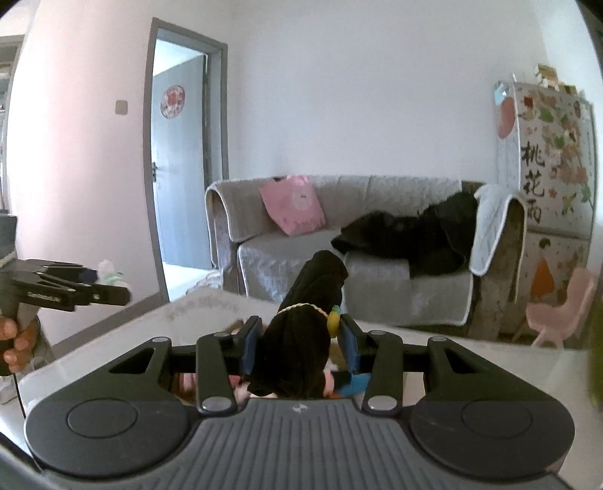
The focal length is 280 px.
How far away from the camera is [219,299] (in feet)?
2.382

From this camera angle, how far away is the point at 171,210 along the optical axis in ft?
7.694

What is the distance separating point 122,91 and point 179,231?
141.1 cm

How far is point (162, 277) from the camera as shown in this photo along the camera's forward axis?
5.484 feet

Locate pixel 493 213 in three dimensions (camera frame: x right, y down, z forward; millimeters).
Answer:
(745, -167, 879)

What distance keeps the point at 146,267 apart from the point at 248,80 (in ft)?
5.136

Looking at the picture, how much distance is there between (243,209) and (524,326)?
1.655 metres

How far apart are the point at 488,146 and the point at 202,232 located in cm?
223.1

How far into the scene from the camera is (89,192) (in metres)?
1.150

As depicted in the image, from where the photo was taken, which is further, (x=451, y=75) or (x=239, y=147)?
(x=239, y=147)

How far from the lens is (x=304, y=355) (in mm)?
118

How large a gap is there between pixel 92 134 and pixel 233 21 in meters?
1.612

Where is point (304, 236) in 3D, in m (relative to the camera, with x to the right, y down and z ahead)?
(0.029, -0.118, 1.578)

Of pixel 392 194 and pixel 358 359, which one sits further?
pixel 392 194

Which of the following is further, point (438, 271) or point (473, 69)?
point (473, 69)

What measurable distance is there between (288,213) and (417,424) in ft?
5.364

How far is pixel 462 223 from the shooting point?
3.481 ft

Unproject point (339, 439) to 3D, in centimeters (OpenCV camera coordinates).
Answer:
(0.8, 3.5, 4.6)

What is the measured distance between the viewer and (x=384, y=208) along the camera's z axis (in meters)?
1.599

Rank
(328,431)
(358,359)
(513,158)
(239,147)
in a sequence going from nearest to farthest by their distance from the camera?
(328,431) < (358,359) < (513,158) < (239,147)

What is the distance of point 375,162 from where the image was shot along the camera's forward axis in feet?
5.535

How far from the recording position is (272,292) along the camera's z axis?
4.700 feet

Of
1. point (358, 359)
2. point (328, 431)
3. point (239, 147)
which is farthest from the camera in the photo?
point (239, 147)
